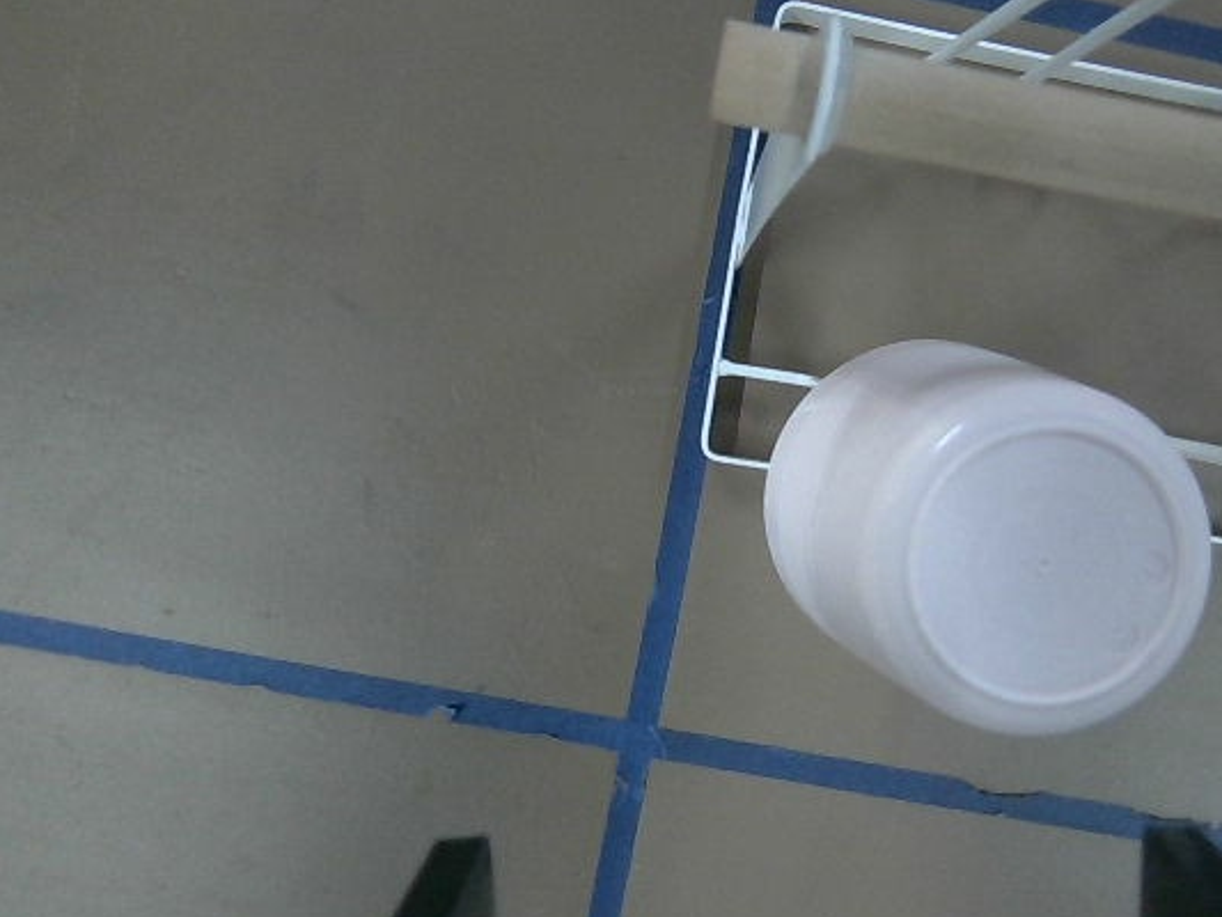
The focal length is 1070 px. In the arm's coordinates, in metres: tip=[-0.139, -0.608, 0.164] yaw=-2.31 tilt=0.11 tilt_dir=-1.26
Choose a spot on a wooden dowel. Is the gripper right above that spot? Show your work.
Wooden dowel: at (948, 115)
Going straight down, the gripper lands at: (743, 650)
Error right in the image ~ 0.019 m
Error up in the image ~ 0.105 m
Image right, in the arm's axes = (cos(yaw), sin(yaw)) = (cos(-2.31), sin(-2.31)) = (-0.674, -0.739)
Image up, in the arm's axes = (-sin(yaw), cos(yaw)) = (0.739, -0.674)
Move = error right * image right + error up * image up = 0.019 * (-0.674, -0.739) + 0.105 * (0.739, -0.674) = (0.065, -0.085) m
New position = tip + move = (-0.139, -0.608) + (0.065, -0.085) = (-0.074, -0.693) m
Distance to move = sqrt(0.065**2 + (-0.085)**2) = 0.107 m
Lined up (within 0.02 m)? 0.107 >= 0.02, so no
